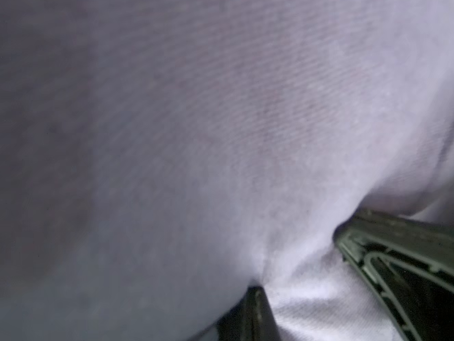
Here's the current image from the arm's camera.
From the wrist camera, does the cloth seen at (437, 92) show up left or right of the gripper?
right
Project the fingertip-to-cloth seen at (437, 92) vector onto the approach axis: how long is it? In millimeters, please.
22 millimetres
Would you say the end effector should go up or down, in its camera view, to point directly at the cloth seen at (437, 92)?
up
